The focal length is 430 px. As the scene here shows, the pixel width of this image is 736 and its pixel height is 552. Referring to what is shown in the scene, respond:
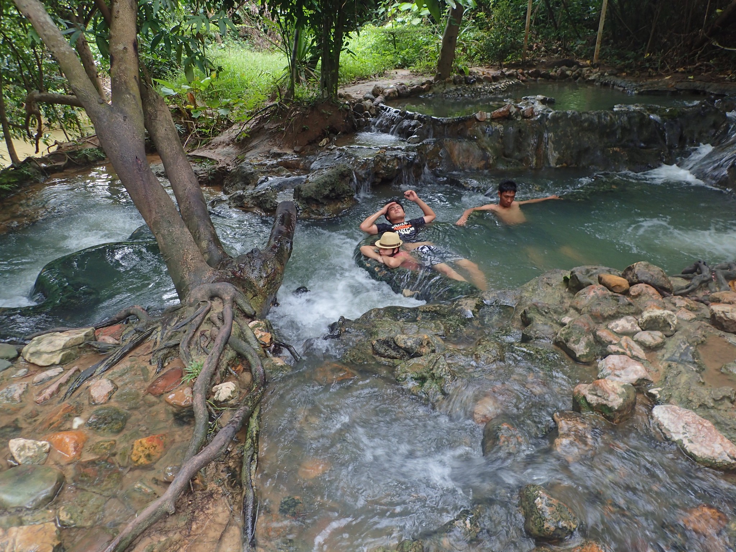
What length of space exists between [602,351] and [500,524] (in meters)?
1.58

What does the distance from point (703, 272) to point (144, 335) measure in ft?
15.3

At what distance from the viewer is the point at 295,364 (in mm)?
3287

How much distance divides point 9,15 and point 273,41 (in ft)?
47.2

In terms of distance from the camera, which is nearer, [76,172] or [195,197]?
[195,197]

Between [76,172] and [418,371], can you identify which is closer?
[418,371]

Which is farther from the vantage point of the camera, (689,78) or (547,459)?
(689,78)

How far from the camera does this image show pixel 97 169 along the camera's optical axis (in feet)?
29.0

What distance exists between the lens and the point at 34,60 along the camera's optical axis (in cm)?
689

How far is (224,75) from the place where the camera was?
37.7 ft

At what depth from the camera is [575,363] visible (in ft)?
9.90

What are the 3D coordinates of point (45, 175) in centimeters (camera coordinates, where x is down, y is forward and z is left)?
(-191, 816, 612)

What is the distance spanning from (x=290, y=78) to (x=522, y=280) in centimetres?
707

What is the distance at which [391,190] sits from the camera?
7.86 m

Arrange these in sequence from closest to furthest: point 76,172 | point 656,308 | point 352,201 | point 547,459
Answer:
point 547,459, point 656,308, point 352,201, point 76,172

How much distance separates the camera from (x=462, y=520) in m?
2.01

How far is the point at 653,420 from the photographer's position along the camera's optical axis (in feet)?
8.04

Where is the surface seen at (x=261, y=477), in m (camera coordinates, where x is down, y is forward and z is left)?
(1.08, 2.30, 0.57)

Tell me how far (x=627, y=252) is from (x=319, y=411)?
479 centimetres

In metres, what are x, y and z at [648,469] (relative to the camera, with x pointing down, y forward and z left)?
(0.99, 2.19, -1.43)

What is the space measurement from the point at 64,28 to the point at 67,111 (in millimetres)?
3602

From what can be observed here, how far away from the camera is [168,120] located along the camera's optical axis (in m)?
4.08

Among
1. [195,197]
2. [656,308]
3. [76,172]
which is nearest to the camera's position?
[656,308]
